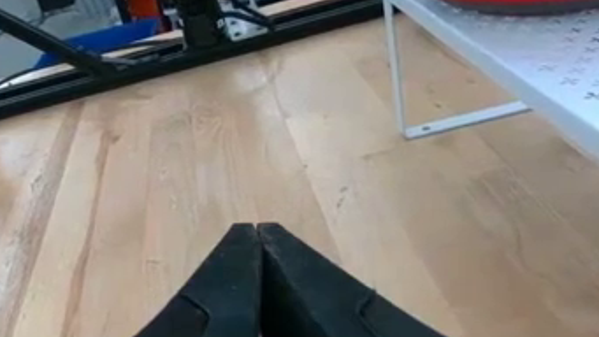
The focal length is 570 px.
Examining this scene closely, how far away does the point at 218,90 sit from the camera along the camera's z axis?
0.662 m

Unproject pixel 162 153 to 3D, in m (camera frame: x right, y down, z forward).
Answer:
(-0.139, -0.015, 0.557)

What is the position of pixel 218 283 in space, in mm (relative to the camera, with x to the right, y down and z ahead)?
(-11, 16, 78)

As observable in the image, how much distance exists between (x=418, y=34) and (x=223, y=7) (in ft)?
0.869

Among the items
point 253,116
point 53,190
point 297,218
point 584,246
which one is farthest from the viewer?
point 253,116

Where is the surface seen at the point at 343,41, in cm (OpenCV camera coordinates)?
(5.1, -15.9, 72.3)

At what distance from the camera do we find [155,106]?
658 millimetres

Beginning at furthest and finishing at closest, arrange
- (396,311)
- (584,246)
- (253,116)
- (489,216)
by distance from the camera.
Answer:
(253,116) > (489,216) > (584,246) > (396,311)

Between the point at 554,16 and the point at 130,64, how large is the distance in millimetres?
549

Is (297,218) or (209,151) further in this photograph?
(209,151)

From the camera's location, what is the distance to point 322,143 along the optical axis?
0.521 m

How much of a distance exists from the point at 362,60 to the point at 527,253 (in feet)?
1.120

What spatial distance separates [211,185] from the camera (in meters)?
0.495

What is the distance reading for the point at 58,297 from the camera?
1.310ft

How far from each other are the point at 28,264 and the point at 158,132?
0.690 feet

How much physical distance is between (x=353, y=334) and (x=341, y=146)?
0.450 m

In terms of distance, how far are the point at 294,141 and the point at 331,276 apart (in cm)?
45.2

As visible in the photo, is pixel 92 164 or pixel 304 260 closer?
pixel 304 260

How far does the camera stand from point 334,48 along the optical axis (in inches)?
27.76

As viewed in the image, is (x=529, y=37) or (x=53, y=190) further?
(x=53, y=190)

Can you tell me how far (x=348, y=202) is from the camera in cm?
44.3

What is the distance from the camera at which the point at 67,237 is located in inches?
18.09

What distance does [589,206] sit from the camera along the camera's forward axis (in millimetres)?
400
